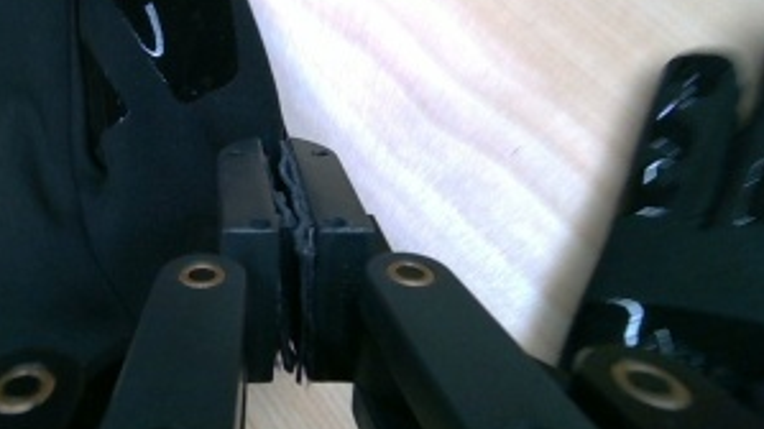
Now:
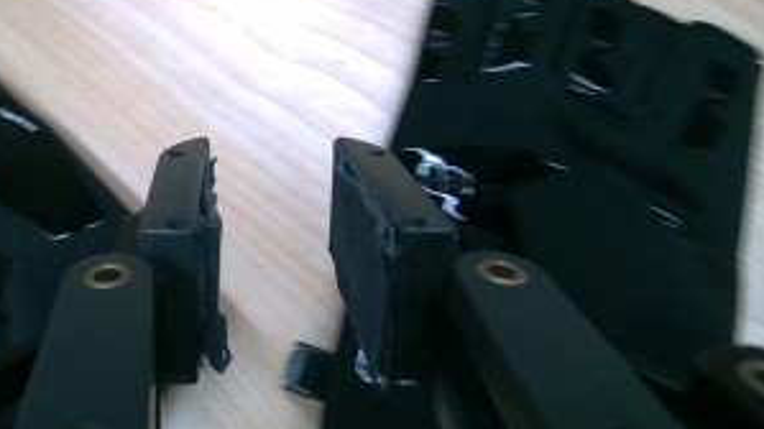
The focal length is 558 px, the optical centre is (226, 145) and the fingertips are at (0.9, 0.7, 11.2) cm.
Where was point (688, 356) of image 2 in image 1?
out of view
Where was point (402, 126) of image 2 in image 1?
[604, 263]
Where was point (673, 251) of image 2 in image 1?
out of view
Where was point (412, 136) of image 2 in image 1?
[617, 280]
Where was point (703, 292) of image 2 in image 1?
out of view
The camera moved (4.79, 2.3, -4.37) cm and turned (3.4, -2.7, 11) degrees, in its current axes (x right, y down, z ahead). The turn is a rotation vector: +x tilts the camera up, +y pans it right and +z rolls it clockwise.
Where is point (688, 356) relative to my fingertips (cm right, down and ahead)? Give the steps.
Same point in image 1: out of view, so can't triangulate
Depth by eye ≈ 13.2 cm
Right of the camera ≈ 11.1 cm
Down from the camera ≈ 5.1 cm
Offset = (right, down, depth) - fingertips = (11.1, 5.1, 13.2) - (0.9, 0.7, 11.2) = (10.2, 4.4, 2.0) cm
If I closed now, would that point be between the fingertips? no
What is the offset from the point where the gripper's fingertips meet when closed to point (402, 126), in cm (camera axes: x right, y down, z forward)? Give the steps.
Same point in image 1: (604, 263)
Lens distortion: small
Corrected for the turn = (604, 263) rotated by (-3.4, 2.7, -11) degrees = (668, 222)
Parallax in x = 668 - 402 = 266 px
Pixels from centre = 668 - 226 = 442 px
Depth = (focal length × move right - pixels from centre × move ahead) / parallax = (558 × 4.79 - 442 × (-4.37)) / 266 = (2672.82 - (-1931.54)) / 266 = 4604.36 / 266 = 17.3 cm
Right of the camera = (x - centre x) × depth / focal length = (402 - 226) × 17.3 / 558 = 5.5 cm
Down from the camera = (y - centre y) × depth / focal length = (126 - 145) × 17.3 / 558 = -0.6 cm
Offset = (right, down, depth) - fingertips = (5.5, -0.6, 17.3) - (0.9, 0.7, 11.2) = (4.6, -1.3, 6.1) cm
If I closed now, would that point be between the fingertips? no
